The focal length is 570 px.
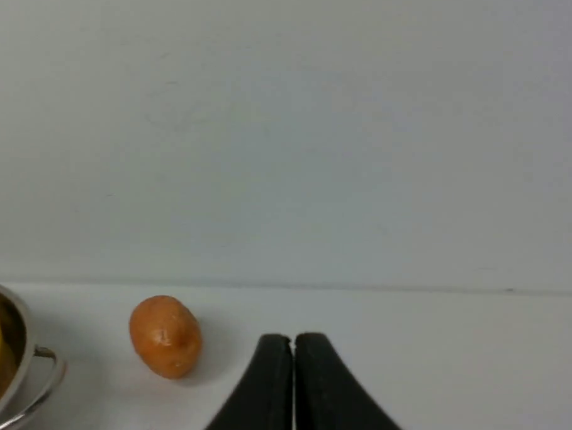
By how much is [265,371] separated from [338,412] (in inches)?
0.68

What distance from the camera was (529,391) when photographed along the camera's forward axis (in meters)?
0.504

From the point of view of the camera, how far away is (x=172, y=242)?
0.629 m

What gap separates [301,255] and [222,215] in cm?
9.6

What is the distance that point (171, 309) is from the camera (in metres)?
0.524

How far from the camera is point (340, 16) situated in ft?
1.614

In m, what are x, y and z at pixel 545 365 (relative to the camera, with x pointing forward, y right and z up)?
(0.532, 0.239, -0.139)

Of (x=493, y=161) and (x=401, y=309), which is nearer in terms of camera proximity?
(x=493, y=161)

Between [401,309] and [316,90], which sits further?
[401,309]

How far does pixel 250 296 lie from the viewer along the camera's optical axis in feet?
2.098

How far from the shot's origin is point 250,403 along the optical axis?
8.6 centimetres

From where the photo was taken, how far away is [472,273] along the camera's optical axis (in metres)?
0.610

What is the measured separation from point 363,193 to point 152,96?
227 millimetres

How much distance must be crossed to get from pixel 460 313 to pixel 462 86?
235 millimetres

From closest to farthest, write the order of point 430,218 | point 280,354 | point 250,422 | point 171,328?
point 250,422 < point 280,354 < point 171,328 < point 430,218

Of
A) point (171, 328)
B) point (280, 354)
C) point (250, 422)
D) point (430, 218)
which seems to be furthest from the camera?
point (430, 218)

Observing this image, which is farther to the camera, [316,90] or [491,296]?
[491,296]

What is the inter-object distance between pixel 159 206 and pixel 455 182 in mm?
304

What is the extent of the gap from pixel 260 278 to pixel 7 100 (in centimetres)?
31.8

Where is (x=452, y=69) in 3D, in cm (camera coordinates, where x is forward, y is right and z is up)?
(50.5, 14.5, 12.7)

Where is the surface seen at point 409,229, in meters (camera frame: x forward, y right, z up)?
(0.591, 0.127, -0.015)

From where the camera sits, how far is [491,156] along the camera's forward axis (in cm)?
54.2

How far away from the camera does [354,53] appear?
507mm
